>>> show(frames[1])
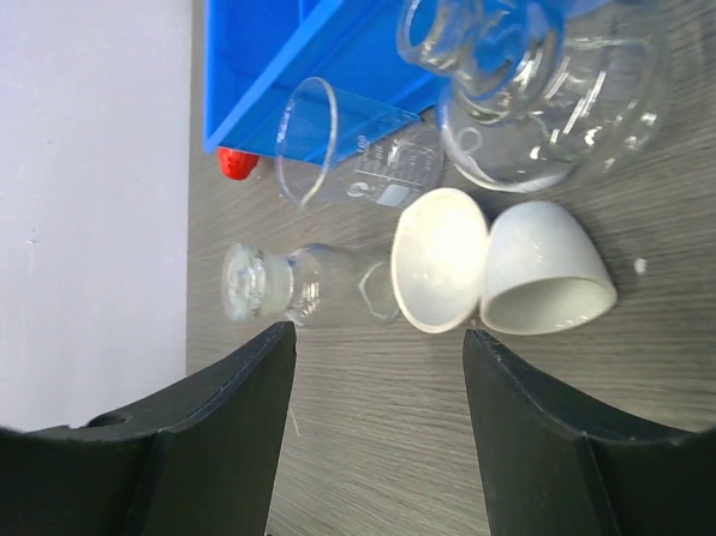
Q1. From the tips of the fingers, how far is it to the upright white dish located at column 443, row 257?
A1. 8.1 centimeters.

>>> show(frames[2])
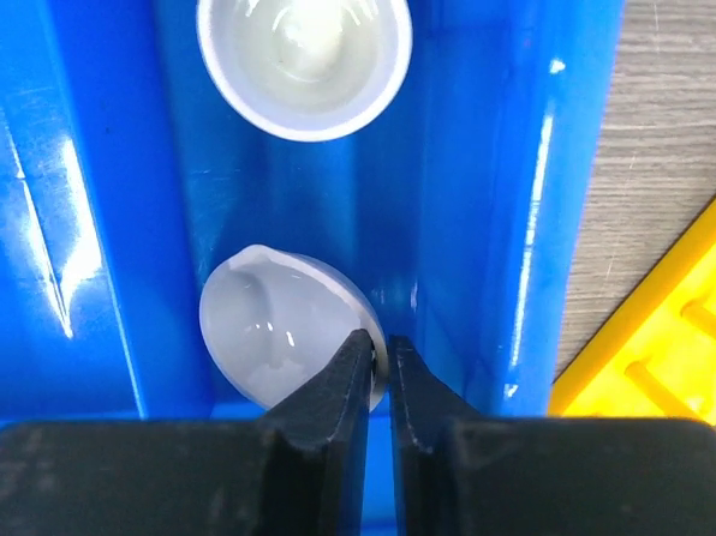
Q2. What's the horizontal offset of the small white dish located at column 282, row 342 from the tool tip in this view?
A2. Estimate: 3.1 centimeters to the left.

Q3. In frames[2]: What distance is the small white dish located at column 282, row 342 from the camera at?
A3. It's 15.5 centimeters away.

